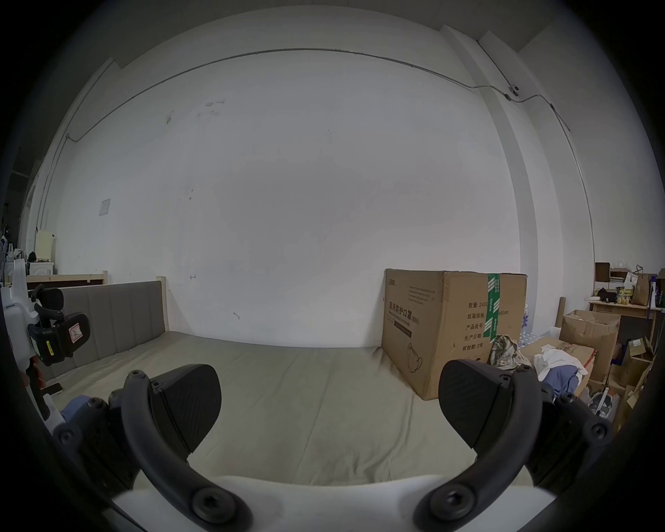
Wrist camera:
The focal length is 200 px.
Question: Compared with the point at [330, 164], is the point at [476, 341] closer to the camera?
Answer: yes

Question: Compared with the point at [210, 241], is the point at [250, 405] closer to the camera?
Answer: yes

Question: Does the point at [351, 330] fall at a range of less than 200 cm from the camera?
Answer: yes

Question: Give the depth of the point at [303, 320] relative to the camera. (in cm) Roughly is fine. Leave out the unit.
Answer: 116

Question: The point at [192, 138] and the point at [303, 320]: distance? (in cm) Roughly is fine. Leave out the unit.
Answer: 168

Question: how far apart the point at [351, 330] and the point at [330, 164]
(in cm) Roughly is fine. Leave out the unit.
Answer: 108

